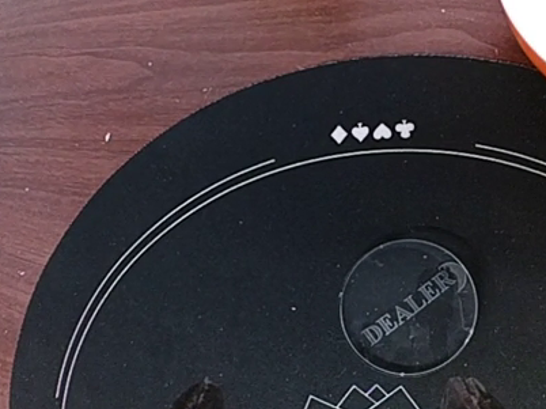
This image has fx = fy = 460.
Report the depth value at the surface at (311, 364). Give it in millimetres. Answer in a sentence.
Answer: The estimated depth of the surface at (311, 364) from the camera is 208 mm.
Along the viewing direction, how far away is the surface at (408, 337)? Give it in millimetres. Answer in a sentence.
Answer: Seen from the camera, the surface at (408, 337) lies at a depth of 190 mm.
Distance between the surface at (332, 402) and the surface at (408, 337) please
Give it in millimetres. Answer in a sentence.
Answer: The estimated distance from the surface at (408, 337) to the surface at (332, 402) is 48 mm.
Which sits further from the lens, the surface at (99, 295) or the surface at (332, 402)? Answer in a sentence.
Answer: Out of the surface at (332, 402) and the surface at (99, 295), the one further from the camera is the surface at (99, 295).
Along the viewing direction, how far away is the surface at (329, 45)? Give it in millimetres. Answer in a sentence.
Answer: The surface at (329, 45) lies at roughly 238 mm from the camera.
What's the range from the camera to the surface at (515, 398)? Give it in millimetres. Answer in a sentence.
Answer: The surface at (515, 398) sits 173 mm from the camera.
